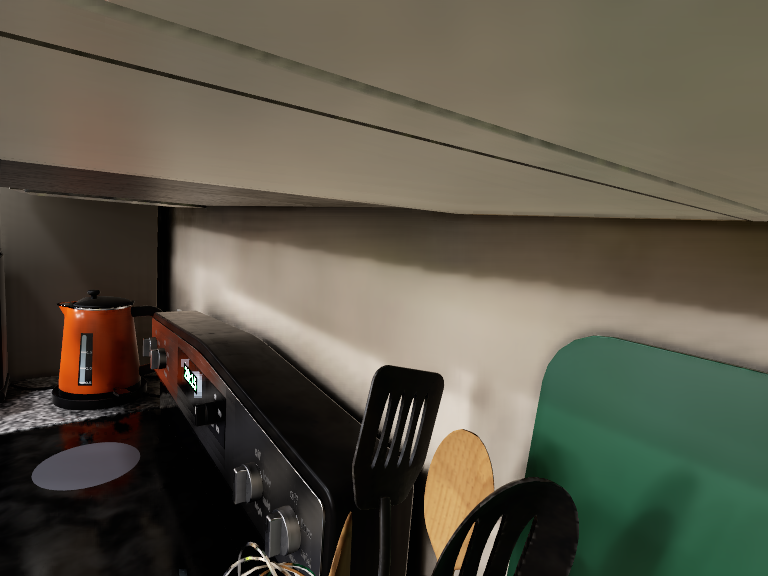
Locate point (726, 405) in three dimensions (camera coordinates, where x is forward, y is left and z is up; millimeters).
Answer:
(217, -169, -58)

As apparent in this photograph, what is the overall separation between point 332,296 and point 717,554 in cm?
41.3

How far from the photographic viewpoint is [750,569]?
8.09 inches

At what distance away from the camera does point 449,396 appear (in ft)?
1.26

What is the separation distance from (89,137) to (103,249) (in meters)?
1.21

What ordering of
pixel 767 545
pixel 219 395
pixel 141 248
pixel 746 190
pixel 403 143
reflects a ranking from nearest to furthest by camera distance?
pixel 403 143 → pixel 746 190 → pixel 767 545 → pixel 219 395 → pixel 141 248

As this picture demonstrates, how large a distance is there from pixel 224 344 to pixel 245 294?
0.553 ft

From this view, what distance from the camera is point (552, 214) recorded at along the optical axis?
0.919ft

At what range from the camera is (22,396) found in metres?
0.96

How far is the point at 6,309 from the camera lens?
3.385 ft

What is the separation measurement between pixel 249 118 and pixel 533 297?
0.894ft

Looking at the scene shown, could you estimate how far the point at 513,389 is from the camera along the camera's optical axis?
0.33 metres

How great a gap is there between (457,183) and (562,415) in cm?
19.8

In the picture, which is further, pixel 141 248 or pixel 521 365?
pixel 141 248

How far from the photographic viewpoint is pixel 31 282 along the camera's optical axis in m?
1.05

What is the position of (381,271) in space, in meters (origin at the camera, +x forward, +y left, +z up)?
(0.458, 0.003, 0.017)

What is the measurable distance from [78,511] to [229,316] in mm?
373

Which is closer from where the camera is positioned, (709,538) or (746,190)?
(746,190)

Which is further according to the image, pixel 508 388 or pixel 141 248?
pixel 141 248

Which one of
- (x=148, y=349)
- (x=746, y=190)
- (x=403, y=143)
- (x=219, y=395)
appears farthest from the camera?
(x=148, y=349)

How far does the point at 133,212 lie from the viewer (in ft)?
3.80

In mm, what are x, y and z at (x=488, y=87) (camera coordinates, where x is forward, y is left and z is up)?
(53, -13, 24)

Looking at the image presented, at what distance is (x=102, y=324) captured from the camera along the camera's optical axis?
930 millimetres
